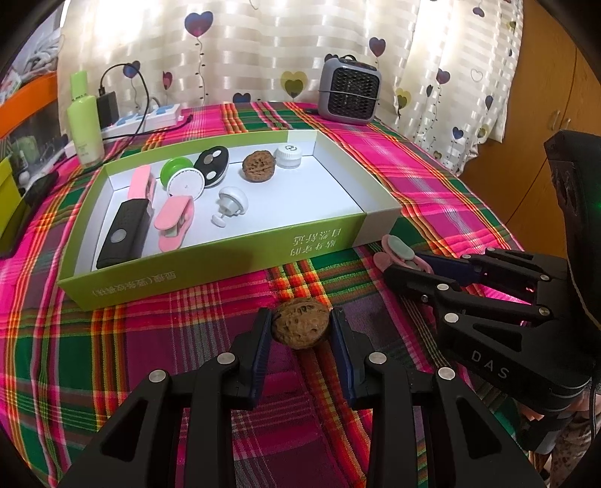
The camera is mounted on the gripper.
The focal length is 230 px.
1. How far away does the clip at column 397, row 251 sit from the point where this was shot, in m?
Depth: 0.145 metres.
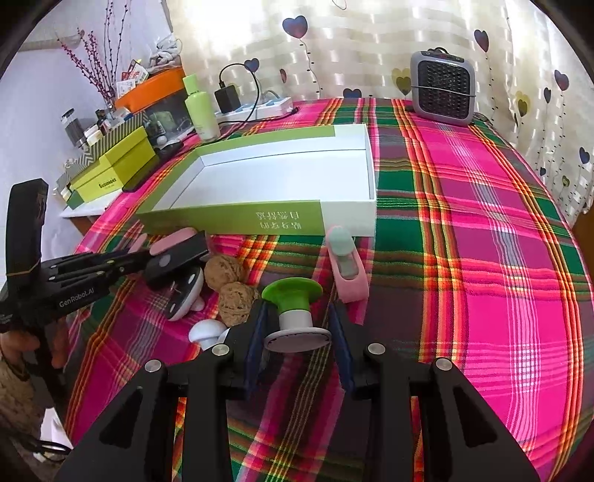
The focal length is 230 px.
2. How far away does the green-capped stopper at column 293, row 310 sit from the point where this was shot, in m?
Depth: 0.108 metres.
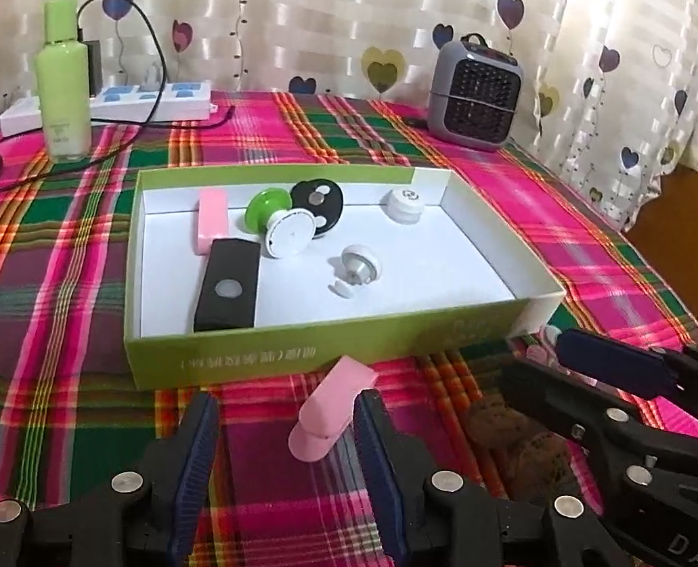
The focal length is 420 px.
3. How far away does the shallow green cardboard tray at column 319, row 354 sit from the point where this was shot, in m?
Depth: 0.184 metres.
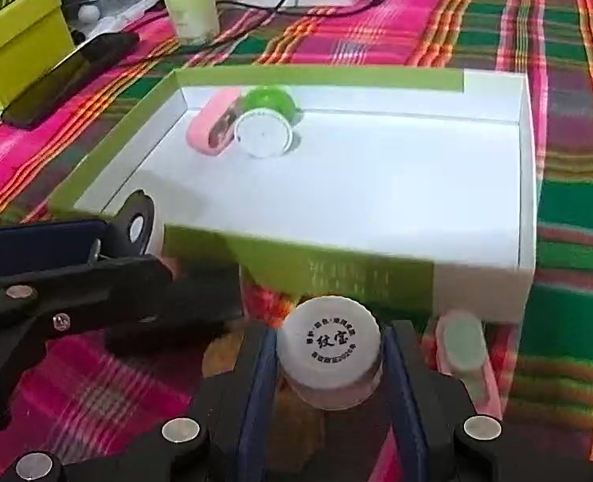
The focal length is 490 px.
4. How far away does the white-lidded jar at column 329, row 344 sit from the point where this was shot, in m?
Depth: 0.121 metres.
